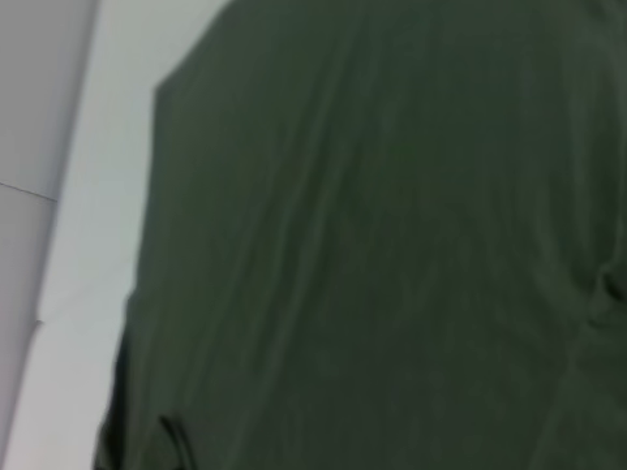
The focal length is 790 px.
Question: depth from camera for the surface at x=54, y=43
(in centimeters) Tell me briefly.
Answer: Maybe 113.5 cm.

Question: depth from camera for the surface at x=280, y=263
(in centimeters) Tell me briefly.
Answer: Looks like 51.0 cm.

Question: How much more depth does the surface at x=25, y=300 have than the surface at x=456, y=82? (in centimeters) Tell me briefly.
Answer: 57.9 cm, approximately.

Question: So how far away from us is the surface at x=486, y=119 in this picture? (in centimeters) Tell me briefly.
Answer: 38.6 cm.

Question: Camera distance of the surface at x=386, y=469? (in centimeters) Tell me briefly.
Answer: That's 37.3 cm.

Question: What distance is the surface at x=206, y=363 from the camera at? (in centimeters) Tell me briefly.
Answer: Maybe 55.4 cm.

